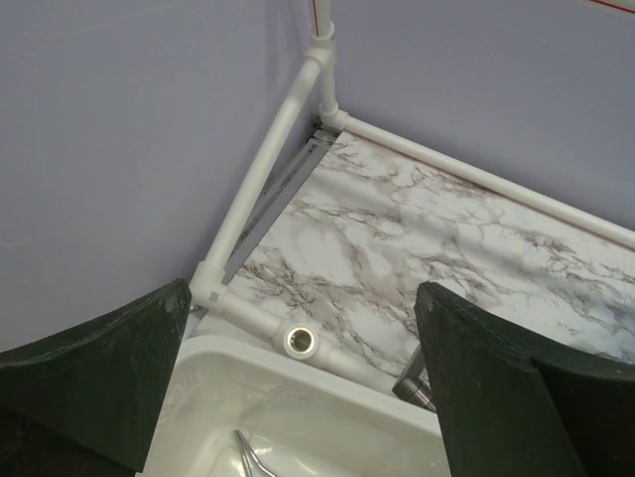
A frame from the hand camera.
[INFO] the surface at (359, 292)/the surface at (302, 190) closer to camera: the surface at (359, 292)
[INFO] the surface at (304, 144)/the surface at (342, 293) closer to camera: the surface at (342, 293)
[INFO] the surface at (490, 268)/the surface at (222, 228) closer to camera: the surface at (222, 228)
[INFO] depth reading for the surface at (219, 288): 456 mm
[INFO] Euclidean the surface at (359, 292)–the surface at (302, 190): 194 mm
